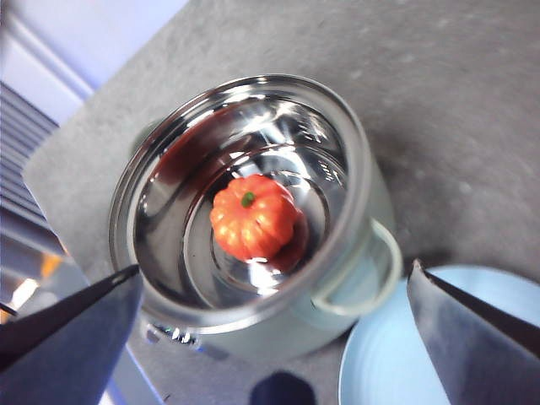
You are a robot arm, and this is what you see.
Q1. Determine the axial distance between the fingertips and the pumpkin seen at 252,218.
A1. 7.4 in.

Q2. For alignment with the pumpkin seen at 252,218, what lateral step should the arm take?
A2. Left 0.8 in.

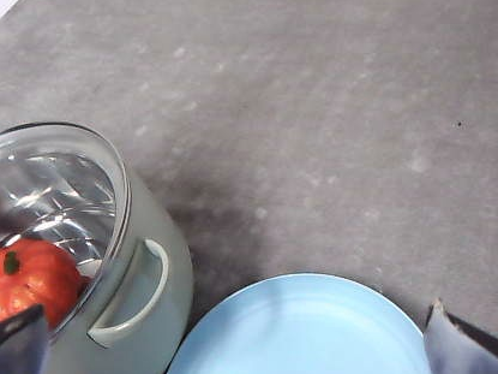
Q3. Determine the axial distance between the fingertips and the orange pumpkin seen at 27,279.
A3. 9.6 in.

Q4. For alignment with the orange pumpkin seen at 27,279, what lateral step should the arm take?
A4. Left 6.2 in.

